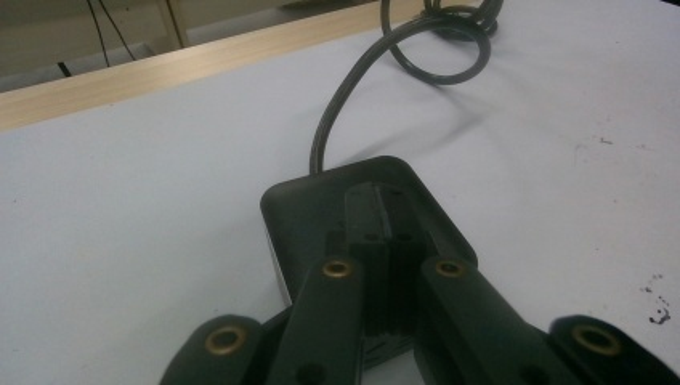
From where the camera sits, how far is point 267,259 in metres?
0.17

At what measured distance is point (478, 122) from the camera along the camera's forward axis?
0.25 metres

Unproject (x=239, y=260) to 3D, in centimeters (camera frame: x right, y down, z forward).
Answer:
(-4.8, 3.4, 17.0)

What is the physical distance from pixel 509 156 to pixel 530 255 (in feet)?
0.25

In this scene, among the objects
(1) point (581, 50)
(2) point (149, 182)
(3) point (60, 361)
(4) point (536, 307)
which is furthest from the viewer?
(1) point (581, 50)

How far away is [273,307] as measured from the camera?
15.5cm

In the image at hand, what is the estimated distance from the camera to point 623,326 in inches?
6.08

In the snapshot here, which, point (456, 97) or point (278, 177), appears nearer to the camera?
point (278, 177)

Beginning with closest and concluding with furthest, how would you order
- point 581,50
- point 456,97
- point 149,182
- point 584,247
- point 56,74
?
point 584,247, point 149,182, point 456,97, point 581,50, point 56,74

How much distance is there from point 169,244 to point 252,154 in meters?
0.07

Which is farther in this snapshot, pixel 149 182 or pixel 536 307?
pixel 149 182

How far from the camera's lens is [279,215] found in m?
0.12

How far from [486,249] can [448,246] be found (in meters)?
0.10

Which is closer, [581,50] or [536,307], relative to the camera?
[536,307]

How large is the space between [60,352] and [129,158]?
115 millimetres

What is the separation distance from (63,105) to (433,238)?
12.70 inches

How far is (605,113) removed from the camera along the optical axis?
0.859 feet

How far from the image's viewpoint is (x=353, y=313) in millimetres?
60

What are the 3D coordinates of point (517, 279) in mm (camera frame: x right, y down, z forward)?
(87, 43, 168)

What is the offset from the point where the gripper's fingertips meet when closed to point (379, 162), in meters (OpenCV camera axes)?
(0.004, -0.017, 0.012)

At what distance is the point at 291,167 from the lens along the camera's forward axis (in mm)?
213

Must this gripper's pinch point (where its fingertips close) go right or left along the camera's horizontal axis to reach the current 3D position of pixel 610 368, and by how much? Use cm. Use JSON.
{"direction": "right", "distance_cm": 3.0}

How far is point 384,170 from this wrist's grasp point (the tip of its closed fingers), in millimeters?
16

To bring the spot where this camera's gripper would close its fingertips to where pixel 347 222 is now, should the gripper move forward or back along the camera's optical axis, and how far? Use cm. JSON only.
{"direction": "back", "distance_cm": 2.6}

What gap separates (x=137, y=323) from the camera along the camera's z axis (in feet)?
0.49

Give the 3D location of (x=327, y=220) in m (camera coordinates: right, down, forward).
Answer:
(-0.003, 0.009, 0.103)

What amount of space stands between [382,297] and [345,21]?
37.8 centimetres
